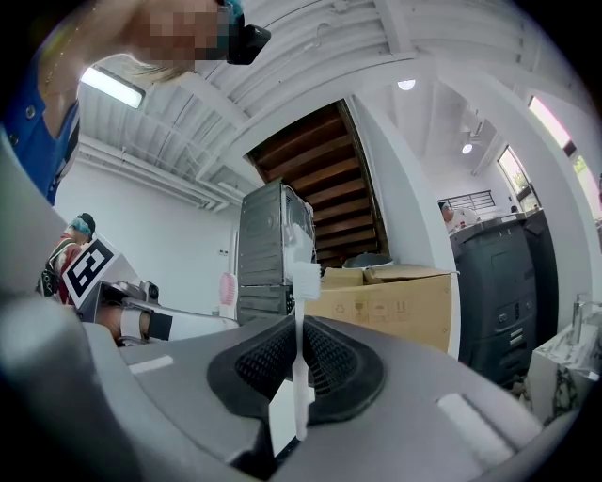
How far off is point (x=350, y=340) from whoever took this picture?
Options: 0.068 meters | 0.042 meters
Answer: 0.068 meters
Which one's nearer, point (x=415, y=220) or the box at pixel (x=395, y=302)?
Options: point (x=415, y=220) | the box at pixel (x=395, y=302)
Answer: the box at pixel (x=395, y=302)
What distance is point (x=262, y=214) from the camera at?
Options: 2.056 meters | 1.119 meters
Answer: 1.119 meters
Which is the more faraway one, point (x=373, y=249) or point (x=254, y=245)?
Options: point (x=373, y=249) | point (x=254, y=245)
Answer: point (x=373, y=249)
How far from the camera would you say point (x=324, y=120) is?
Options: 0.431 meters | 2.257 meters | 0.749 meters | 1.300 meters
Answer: 1.300 meters
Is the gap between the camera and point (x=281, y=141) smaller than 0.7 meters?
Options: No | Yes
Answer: No
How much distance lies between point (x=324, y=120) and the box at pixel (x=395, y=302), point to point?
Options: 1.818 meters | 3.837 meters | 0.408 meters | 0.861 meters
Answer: 1.818 meters
